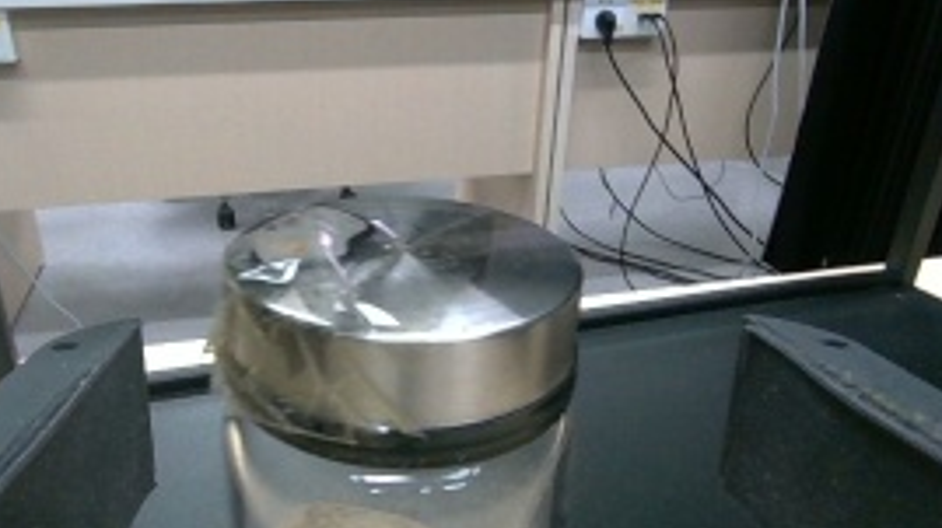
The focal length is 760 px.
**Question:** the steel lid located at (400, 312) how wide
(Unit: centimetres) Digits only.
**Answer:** 5.0

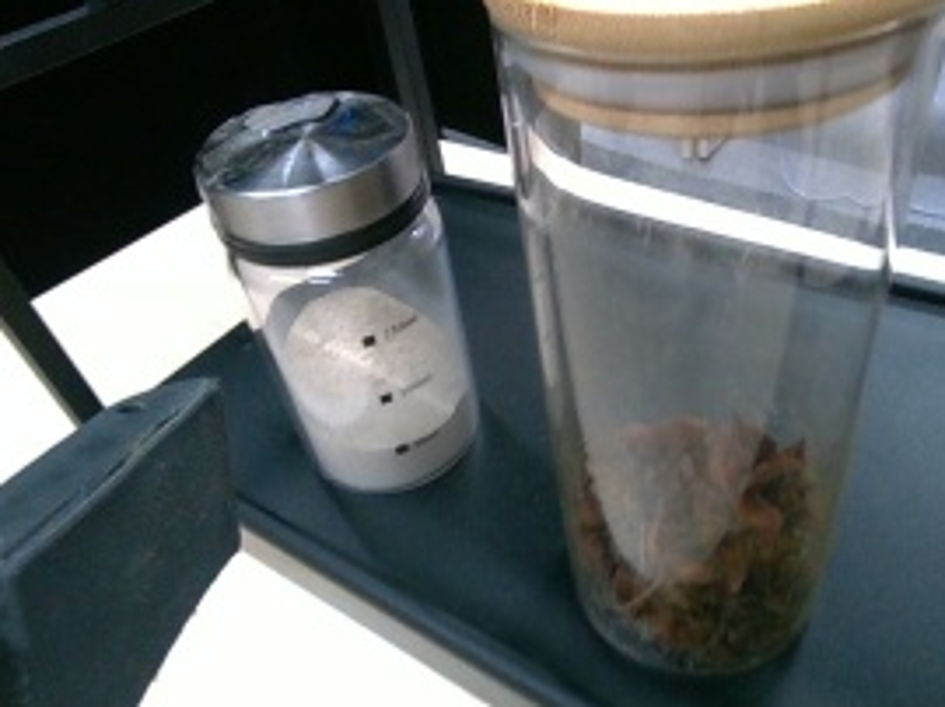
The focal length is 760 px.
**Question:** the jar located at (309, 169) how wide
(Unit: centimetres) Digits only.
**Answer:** 5.4

